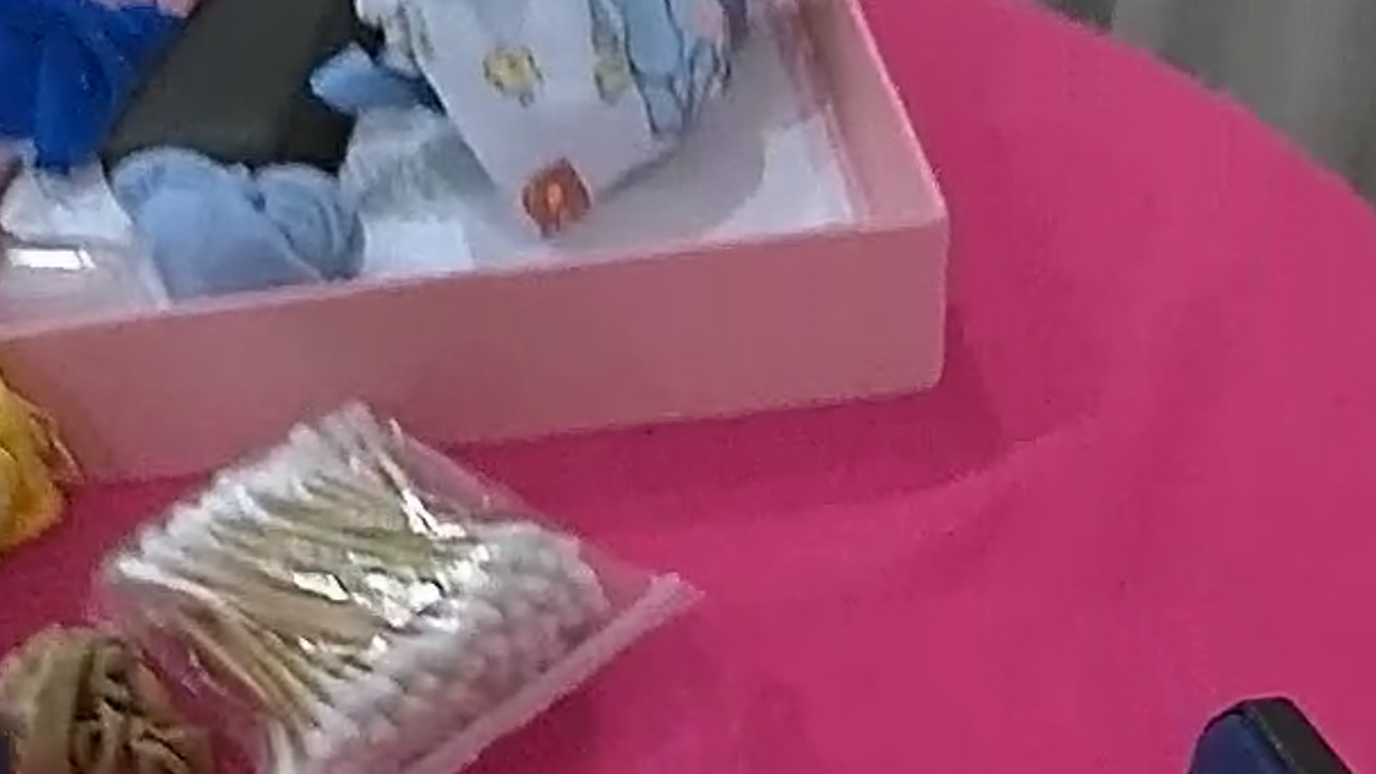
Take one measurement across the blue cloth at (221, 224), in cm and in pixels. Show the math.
Physical span ≈ 5.4 cm
Opposite edges: (134, 224), (360, 224)
Apparent span = 360 − 134 = 226 px
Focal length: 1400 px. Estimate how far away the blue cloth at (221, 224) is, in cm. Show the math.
Distance = focal length × physical span / apparent span = 1400 × 5.4 / 226 = 33.5 cm
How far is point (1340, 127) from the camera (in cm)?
117.1
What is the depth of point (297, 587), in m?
0.25
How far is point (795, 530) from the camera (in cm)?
27.7
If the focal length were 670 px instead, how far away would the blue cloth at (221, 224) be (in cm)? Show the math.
Distance = focal length × physical span / apparent span = 670 × 5.4 / 226 = 16.0 cm
